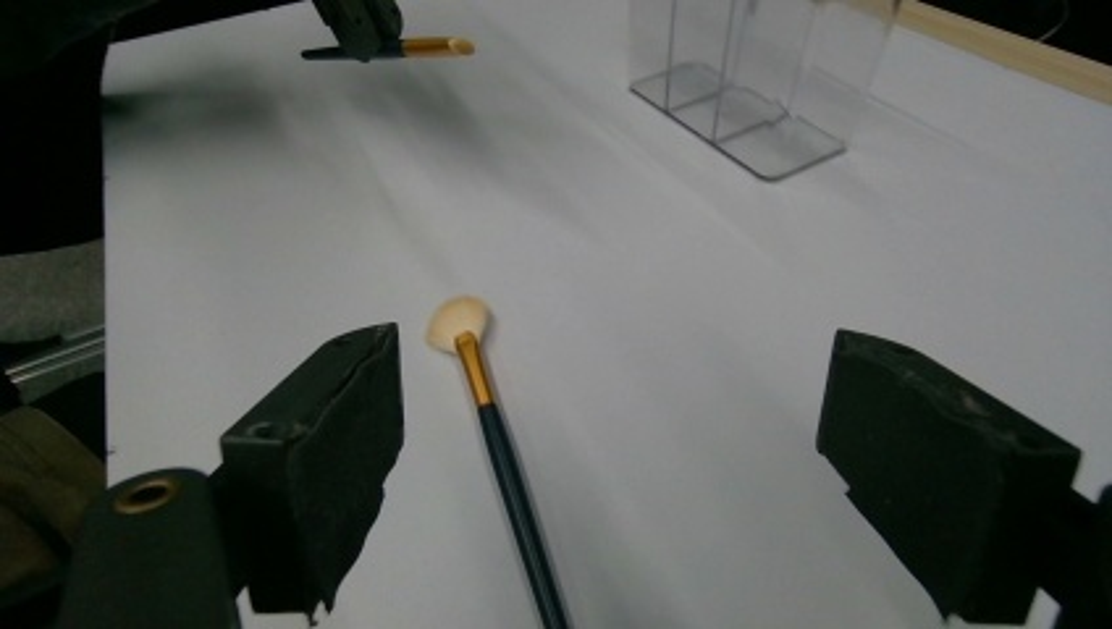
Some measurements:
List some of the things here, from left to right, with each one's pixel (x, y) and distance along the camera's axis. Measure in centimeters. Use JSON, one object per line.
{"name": "fan makeup brush", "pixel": [457, 326], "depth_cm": 22.4}
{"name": "clear plastic organizer", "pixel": [780, 87], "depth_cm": 24.7}

